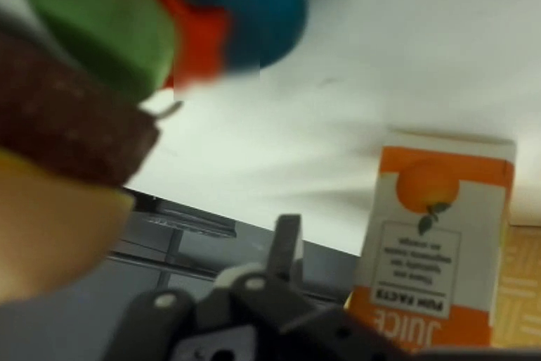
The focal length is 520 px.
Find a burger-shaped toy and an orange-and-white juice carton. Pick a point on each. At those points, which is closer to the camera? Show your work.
Burger-shaped toy: pixel (21, 71), depth ≈ 5.8 cm
Orange-and-white juice carton: pixel (427, 239), depth ≈ 14.4 cm
Comparison: 5.8 < 14.4
Answer: burger-shaped toy
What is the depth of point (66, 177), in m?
0.065
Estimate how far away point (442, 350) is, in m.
0.097
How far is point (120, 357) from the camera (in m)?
0.091
